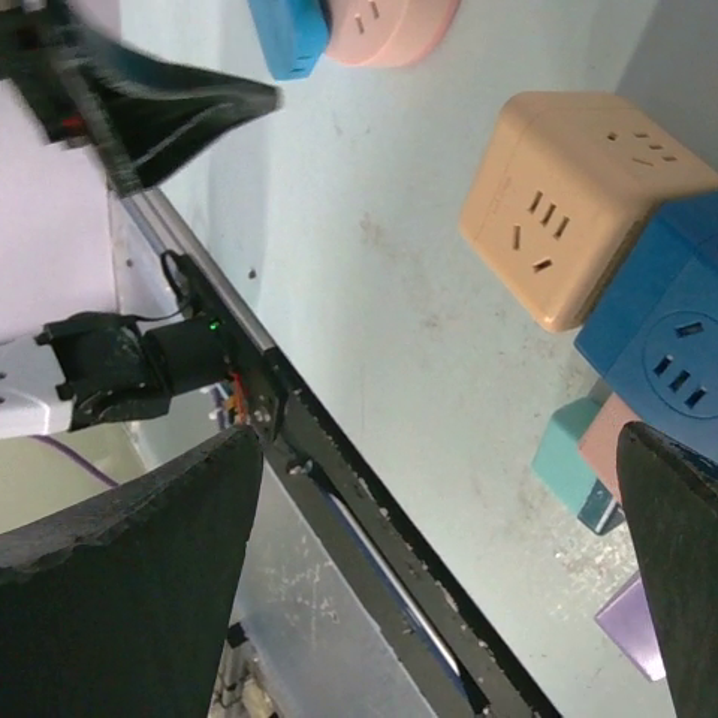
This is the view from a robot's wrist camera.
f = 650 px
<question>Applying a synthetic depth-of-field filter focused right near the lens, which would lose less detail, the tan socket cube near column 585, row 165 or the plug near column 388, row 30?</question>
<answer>the tan socket cube</answer>
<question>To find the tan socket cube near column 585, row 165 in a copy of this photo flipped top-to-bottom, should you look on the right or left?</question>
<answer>right</answer>
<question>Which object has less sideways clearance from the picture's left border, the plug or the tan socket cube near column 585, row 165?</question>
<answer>the plug</answer>
